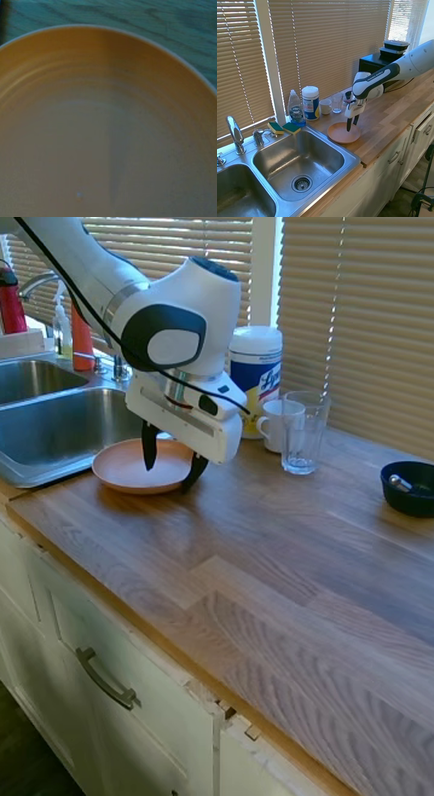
viewer distance to the plate at pixel (97,136) - 17.4 centimetres
viewer distance to pixel (95,149) - 17.3 centimetres
viewer distance to pixel (29,114) - 18.5 centimetres
viewer distance to pixel (184,184) - 15.7 centimetres
viewer distance to pixel (57,164) - 17.7 centimetres
